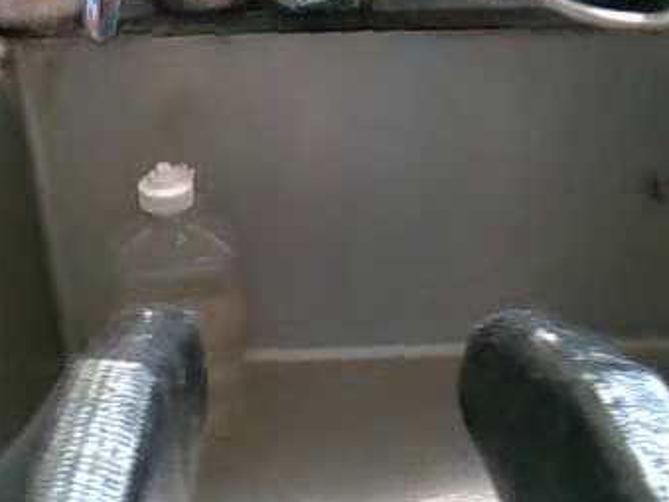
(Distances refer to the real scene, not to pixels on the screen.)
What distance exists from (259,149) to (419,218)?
109mm

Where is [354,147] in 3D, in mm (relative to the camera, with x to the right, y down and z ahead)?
(11, -61, 468)

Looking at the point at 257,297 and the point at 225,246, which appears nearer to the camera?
the point at 225,246

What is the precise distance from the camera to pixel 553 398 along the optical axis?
7.7cm

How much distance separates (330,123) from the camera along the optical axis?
0.46 m

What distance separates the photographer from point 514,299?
529 mm

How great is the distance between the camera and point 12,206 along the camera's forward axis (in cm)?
40.9

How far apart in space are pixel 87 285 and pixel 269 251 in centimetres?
11.6

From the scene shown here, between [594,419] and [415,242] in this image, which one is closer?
[594,419]

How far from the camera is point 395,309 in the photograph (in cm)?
52.4

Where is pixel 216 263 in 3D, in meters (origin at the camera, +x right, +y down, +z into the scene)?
(-0.066, 0.007, 0.433)

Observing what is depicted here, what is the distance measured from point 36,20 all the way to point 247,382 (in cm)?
25.3

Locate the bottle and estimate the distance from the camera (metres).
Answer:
[174,267], 0.424 metres

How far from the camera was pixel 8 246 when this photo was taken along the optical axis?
0.40m

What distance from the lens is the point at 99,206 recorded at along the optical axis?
46.5 centimetres

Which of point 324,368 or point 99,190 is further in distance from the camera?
point 324,368

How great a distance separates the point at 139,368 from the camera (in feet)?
0.24

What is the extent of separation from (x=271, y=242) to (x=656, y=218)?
0.801ft
